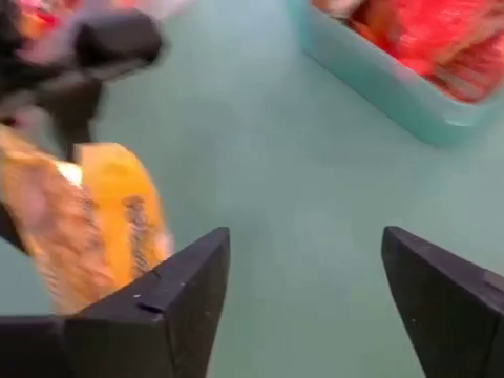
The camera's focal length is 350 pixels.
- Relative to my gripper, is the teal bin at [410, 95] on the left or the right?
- right
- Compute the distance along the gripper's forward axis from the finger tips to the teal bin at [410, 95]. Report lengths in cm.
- 14.2 cm
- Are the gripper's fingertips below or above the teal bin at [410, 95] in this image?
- below
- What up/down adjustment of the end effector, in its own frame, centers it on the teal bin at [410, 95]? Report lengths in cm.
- 3.4 cm up
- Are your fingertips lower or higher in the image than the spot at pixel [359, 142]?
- lower
